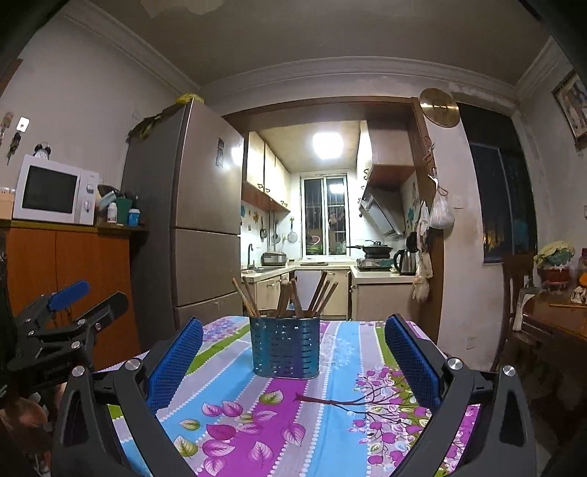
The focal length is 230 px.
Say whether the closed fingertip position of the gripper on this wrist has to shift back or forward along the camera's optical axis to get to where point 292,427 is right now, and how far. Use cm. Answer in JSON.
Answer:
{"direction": "forward", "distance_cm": 14.1}

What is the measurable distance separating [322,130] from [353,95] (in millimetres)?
936

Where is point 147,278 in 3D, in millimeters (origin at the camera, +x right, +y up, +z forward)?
(-724, -142, 963)

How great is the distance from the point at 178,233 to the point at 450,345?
1.796 metres

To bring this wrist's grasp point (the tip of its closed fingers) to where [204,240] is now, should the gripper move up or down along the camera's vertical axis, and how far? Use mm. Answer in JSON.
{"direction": "up", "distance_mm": 88}

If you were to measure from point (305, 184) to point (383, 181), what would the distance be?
6.398 ft

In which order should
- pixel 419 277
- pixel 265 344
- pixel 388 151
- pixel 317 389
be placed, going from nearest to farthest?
pixel 317 389, pixel 265 344, pixel 419 277, pixel 388 151

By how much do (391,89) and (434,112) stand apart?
1.225 feet

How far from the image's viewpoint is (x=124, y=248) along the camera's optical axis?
84.9cm

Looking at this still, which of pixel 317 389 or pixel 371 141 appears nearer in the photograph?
pixel 317 389

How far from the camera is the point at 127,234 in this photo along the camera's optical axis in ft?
2.845

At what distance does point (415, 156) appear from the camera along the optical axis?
1.480m

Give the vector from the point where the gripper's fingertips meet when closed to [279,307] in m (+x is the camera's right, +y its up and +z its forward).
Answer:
(-0.027, -0.074, 0.299)

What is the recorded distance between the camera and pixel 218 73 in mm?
1467

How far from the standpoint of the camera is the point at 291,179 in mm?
3727

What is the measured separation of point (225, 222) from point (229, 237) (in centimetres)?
10.0

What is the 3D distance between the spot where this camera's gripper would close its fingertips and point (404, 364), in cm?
6.9

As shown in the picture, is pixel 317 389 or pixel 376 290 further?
pixel 376 290

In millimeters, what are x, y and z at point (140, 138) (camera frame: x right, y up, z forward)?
(-952, 703, 1057)

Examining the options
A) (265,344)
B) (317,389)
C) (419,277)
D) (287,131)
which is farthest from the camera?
(287,131)

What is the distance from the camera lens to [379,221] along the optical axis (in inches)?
102.20

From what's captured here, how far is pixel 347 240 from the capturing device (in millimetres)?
3629

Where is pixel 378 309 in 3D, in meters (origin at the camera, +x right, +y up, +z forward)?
(0.653, -0.452, 1.594)

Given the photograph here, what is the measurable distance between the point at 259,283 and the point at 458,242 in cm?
159.1

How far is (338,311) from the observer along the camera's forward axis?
10.154ft

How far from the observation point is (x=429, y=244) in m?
1.341
